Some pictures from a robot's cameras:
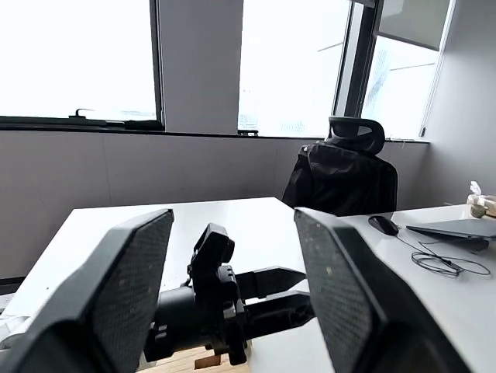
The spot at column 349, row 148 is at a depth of 99.6 cm.
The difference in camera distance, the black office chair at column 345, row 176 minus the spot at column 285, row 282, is 67.5 cm.
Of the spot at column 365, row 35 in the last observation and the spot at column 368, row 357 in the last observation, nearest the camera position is the spot at column 368, row 357 in the last observation.
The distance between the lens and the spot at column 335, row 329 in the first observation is 7.2 cm.
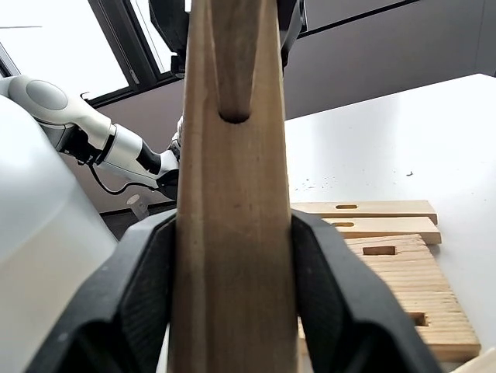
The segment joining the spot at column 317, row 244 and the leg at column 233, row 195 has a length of 3.4 cm.
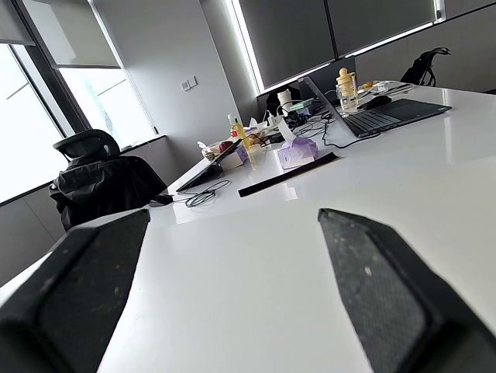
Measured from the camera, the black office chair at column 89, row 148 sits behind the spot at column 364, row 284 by 90.0 cm.
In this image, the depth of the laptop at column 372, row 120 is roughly 79.4 cm.
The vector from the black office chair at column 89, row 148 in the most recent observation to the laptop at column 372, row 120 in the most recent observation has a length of 107.9 cm.
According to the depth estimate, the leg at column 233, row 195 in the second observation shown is 8.6 cm from the camera.
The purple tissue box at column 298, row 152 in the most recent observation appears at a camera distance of 66.2 cm.
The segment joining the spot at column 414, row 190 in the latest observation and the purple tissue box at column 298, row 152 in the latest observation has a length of 32.9 cm.
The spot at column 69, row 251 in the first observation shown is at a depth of 56.8 cm.
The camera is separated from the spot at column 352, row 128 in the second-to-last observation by 62.9 cm.
